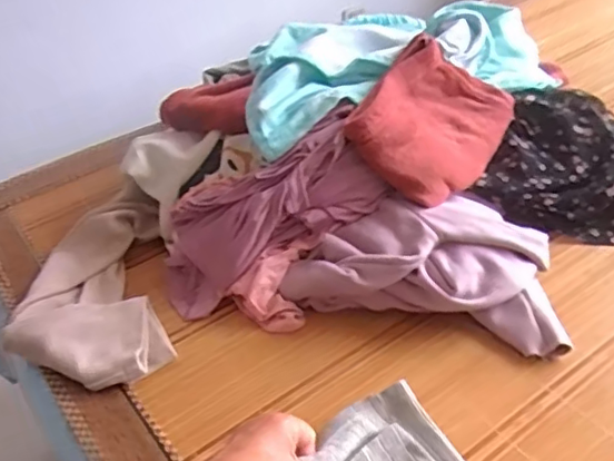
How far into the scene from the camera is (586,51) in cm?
125.0

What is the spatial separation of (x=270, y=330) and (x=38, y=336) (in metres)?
0.250

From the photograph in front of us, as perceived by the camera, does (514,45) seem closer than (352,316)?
No

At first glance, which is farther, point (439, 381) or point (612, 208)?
point (612, 208)

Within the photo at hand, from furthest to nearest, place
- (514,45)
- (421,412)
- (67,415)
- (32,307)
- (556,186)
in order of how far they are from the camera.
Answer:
(514,45) > (556,186) > (32,307) > (67,415) > (421,412)

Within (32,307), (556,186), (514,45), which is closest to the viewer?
(32,307)

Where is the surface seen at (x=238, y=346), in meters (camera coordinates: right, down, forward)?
(-0.073, 0.124, 0.697)

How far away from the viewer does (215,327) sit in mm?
728

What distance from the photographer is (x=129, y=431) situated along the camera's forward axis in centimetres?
62.5

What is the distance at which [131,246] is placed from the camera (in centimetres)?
84.5

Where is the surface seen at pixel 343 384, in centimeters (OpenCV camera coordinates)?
(3.5, 15.0, 63.8)

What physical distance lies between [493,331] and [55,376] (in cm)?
45.8

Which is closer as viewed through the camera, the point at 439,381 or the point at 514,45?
the point at 439,381

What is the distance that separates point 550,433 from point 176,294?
0.433 metres

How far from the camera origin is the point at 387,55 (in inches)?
34.15

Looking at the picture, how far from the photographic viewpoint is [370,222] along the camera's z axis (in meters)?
0.736

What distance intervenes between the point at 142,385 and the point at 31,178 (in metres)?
0.500

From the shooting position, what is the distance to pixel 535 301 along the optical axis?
66.8cm

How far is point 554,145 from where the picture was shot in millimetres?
861

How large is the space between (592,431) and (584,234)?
11.67 inches

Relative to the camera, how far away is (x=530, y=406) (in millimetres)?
601

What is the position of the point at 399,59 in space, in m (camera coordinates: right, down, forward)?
(0.119, -0.218, 0.836)

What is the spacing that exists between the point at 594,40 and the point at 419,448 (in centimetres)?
103.8
